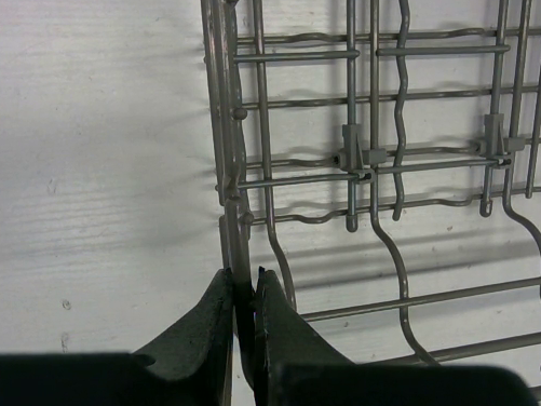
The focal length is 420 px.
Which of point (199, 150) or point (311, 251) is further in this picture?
point (311, 251)

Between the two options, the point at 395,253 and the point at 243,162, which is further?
the point at 395,253

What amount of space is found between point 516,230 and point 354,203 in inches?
4.56

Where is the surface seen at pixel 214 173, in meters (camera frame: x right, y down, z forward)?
(-0.028, -0.015, 0.211)

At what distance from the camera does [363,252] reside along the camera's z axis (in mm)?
240

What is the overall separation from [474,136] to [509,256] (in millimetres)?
85

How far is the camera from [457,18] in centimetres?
21.7

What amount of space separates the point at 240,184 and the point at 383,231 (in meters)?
0.09

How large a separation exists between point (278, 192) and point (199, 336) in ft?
0.45

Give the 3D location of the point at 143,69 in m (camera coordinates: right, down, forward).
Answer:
(-0.058, -0.060, 0.194)

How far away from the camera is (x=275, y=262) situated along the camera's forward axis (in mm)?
231

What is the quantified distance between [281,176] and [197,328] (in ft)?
0.44

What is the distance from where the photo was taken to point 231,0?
187mm

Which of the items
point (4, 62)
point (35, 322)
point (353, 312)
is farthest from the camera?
point (353, 312)

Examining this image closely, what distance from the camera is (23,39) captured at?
181 millimetres

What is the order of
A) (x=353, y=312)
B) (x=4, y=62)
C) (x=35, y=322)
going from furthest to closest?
(x=353, y=312) → (x=35, y=322) → (x=4, y=62)

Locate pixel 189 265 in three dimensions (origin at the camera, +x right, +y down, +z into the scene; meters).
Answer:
(-0.043, 0.033, 0.220)

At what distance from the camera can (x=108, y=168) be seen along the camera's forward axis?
0.659ft

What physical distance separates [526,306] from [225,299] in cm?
24.9

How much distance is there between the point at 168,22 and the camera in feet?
0.63

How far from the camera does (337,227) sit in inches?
9.17

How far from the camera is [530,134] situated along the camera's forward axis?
243 mm

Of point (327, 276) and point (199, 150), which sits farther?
point (327, 276)
